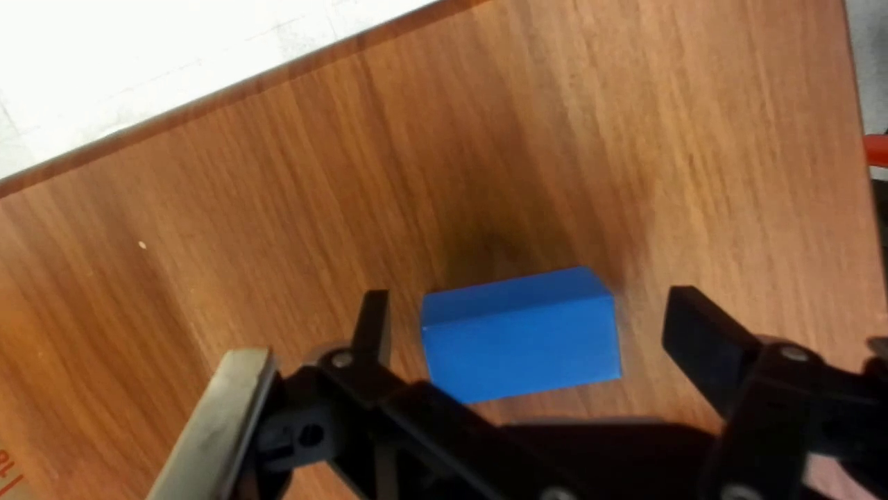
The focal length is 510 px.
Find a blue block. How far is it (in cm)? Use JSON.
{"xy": [519, 334], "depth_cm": 15.3}
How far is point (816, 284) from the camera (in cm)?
17.9
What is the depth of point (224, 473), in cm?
8.0
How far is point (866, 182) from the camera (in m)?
0.170
